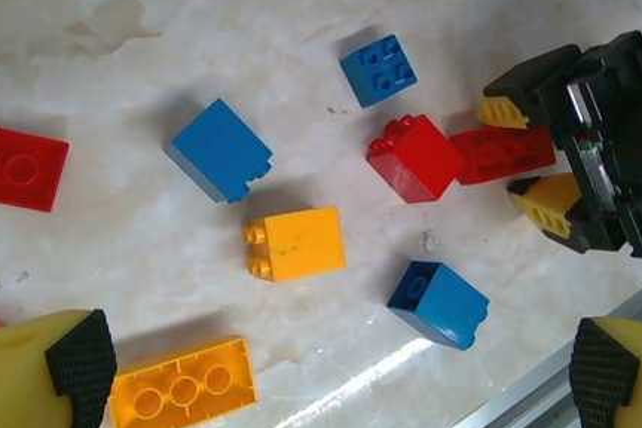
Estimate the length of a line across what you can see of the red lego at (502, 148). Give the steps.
True span: about 3.1 cm
Edge pixels: (498, 128), (508, 177)
Apparent span = sqrt((508 - 498)^2 + (177 - 128)^2) = 50 px
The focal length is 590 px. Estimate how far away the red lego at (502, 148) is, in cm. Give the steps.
Distance = focal length * true span / apparent span = 590 * 3.1 / 50 = 36.6 cm
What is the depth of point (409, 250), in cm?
34.4
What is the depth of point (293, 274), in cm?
28.2
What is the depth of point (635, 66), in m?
0.298
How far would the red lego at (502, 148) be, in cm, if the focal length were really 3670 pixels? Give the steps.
Distance = focal length * true span / apparent span = 3670 * 3.1 / 50 = 227.5 cm
